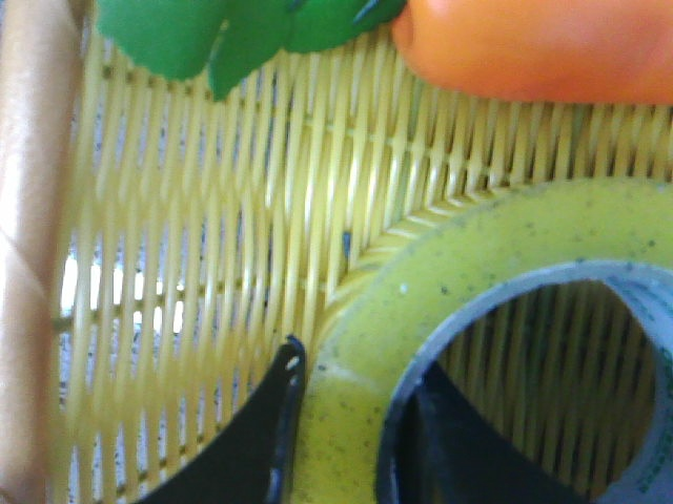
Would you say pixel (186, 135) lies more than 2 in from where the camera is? Yep.
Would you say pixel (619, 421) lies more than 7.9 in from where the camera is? Nope.
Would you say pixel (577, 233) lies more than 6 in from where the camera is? Nope.
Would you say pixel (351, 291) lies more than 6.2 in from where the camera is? Nope.
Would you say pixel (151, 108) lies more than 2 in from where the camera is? Yep.
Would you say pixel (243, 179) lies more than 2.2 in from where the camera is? Yep.
